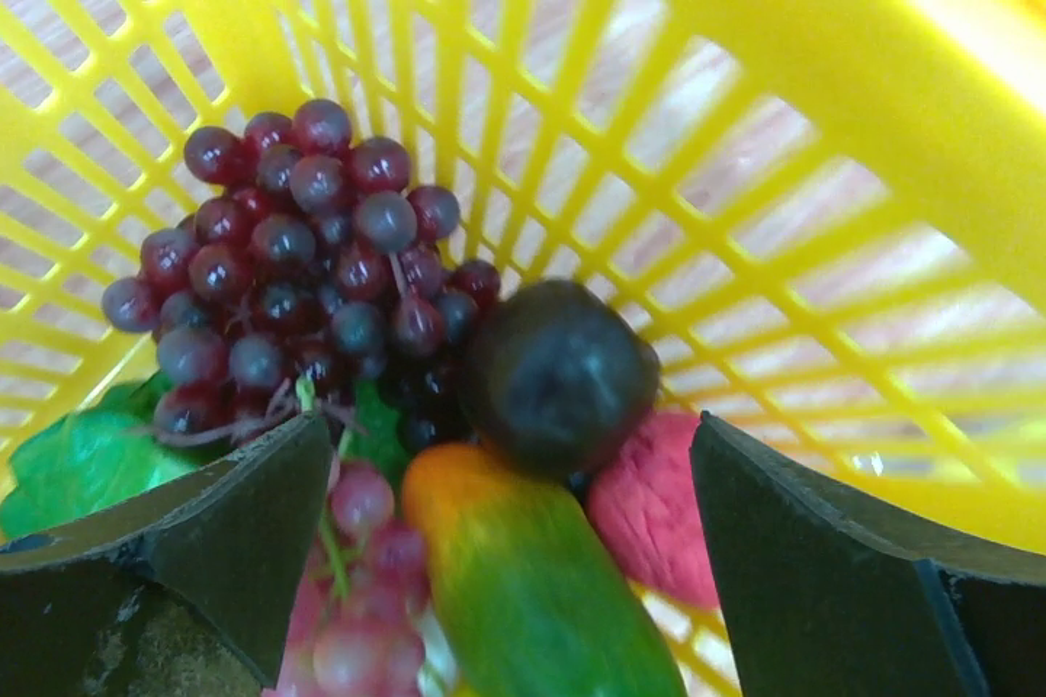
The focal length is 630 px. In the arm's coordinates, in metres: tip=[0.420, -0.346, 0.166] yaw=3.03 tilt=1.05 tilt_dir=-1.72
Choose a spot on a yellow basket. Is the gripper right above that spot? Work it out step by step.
Yellow basket: at (930, 333)
Going straight down, the gripper lands at: (501, 433)
Offset right in the picture ≈ 0.077 m
Offset up in the picture ≈ 0.017 m
Picture right, in the arm's axes = (cos(yaw), sin(yaw)) = (cos(3.03), sin(3.03)) = (-0.994, 0.111)
Picture up, in the arm's axes = (-sin(yaw), cos(yaw)) = (-0.111, -0.994)
Move = offset right × picture right + offset up × picture up = 0.077 × (-0.994, 0.111) + 0.017 × (-0.111, -0.994) = (-0.078, -0.008) m
Target = tip + move = (0.420, -0.346) + (-0.078, -0.008) = (0.342, -0.354) m
Distance to move = √((-0.078)² + (-0.008)²) = 0.078 m
Lined up (within 0.02 m)? 0.078 ≥ 0.02, so no
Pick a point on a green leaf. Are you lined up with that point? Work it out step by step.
Green leaf: at (388, 453)
Going straight down, the gripper lands at: (501, 433)
Offset right in the picture ≈ -0.044 m
Offset up in the picture ≈ -0.007 m
Picture right, in the arm's axes = (cos(yaw), sin(yaw)) = (cos(3.03), sin(3.03)) = (-0.994, 0.111)
Picture up, in the arm's axes = (-sin(yaw), cos(yaw)) = (-0.111, -0.994)
Move = offset right × picture right + offset up × picture up = -0.044 × (-0.994, 0.111) + (-0.007) × (-0.111, -0.994) = (0.045, 0.002) m
Target = tip + move = (0.420, -0.346) + (0.045, 0.002) = (0.465, -0.344) m
Distance to move = √(0.045² + 0.002²) = 0.045 m
Lined up (within 0.02 m)? 0.045 ≥ 0.02, so no
